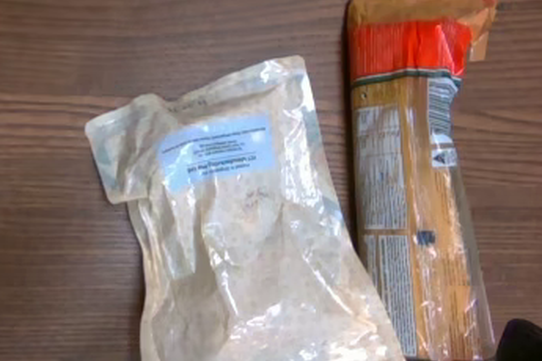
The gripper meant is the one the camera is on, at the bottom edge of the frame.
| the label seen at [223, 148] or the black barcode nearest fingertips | the label |
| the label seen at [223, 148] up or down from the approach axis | down |
